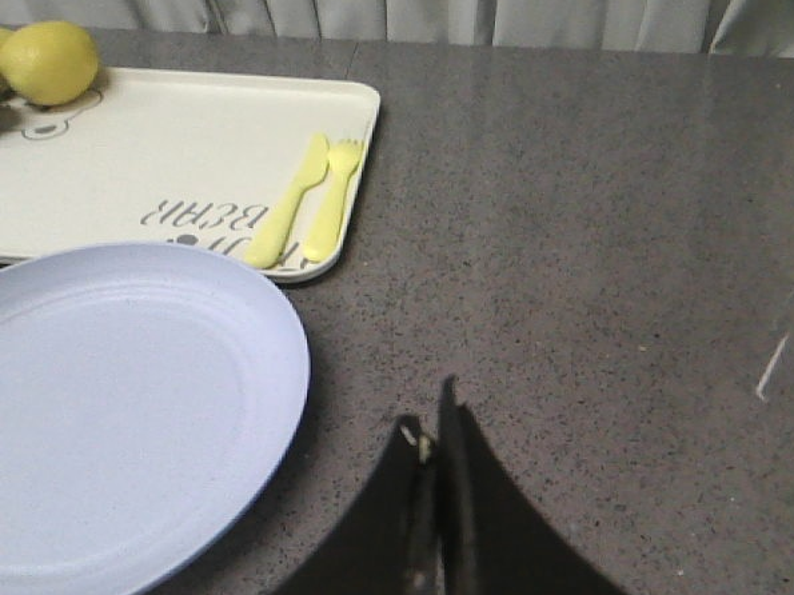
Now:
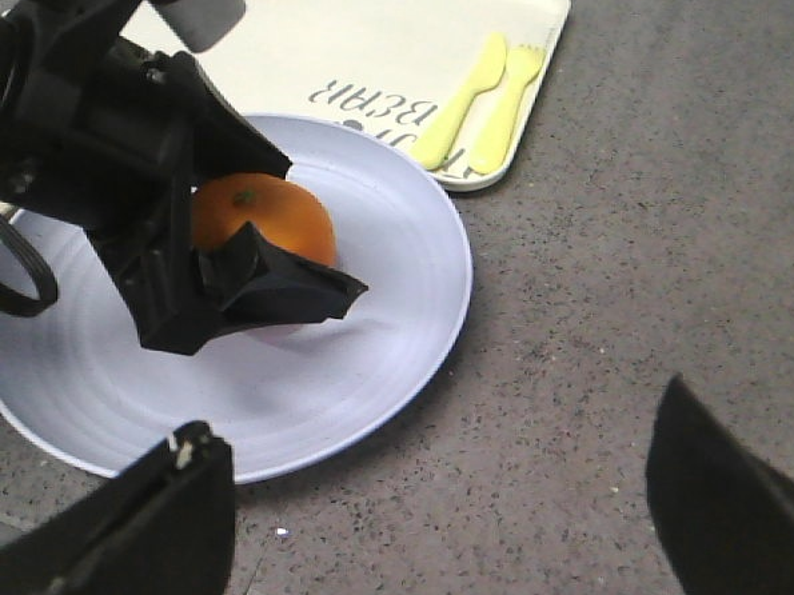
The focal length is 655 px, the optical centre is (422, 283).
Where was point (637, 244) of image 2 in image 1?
[466, 299]
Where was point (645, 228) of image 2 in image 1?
[471, 283]
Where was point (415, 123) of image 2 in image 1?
[249, 226]
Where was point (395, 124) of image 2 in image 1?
[229, 231]
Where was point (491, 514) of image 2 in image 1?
hidden
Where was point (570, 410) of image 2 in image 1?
hidden
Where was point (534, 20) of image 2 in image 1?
[351, 117]
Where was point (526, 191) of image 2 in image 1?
[361, 270]
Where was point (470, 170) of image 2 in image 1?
[306, 260]
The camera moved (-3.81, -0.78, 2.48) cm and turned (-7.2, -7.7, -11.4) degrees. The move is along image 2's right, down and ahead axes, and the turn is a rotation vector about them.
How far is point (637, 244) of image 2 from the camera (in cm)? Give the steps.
Match in image 1: (466, 299)
Lens distortion: small
Corrected for the turn = (466, 299) rotated by (7.2, 7.7, 11.4) degrees = (560, 234)
Shift in x = 560 - 637 = -77 px
Pixels from centre = 560 - 422 = 138 px
Depth = (focal length · move right - pixels from centre · move ahead) / shift = (655 · (-3.81) - 138 · 2.48) / (-77) = (-2495.55 - 342.24) / (-77) = -2837.79 / (-77) = 36.9 cm
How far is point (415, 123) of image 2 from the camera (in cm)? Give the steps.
Match in image 1: (249, 226)
Lens distortion: small
Corrected for the turn = (249, 226) rotated by (7.2, 7.7, 11.4) degrees = (360, 120)
Shift in x = 360 - 415 = -55 px
Pixels from centre = 360 - 422 = -62 px
Depth = (focal length · move right - pixels from centre · move ahead) / shift = (655 · (-3.81) - (-62) · 2.48) / (-55) = (-2495.55 - (-153.76)) / (-55) = -2341.79 / (-55) = 42.6 cm
